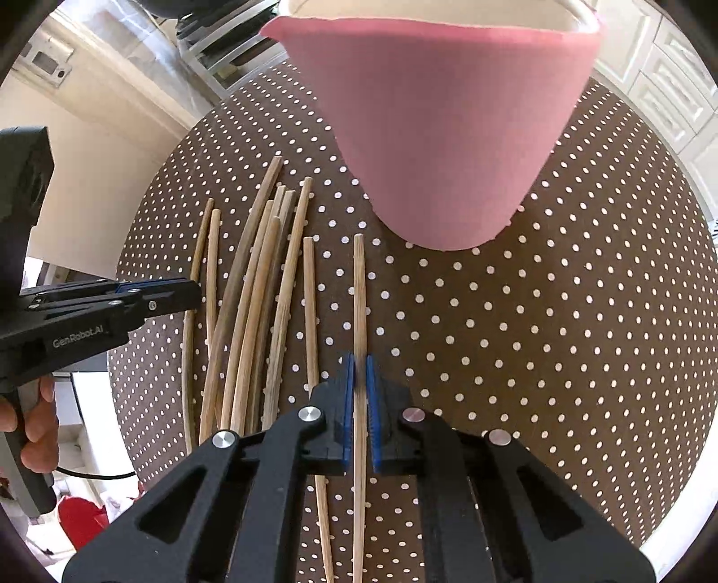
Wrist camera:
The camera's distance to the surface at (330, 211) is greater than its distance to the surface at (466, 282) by 3.2 centimetres.
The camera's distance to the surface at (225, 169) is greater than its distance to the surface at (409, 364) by 5.9 centimetres.
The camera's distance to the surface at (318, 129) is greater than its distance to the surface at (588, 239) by 5.9 centimetres.
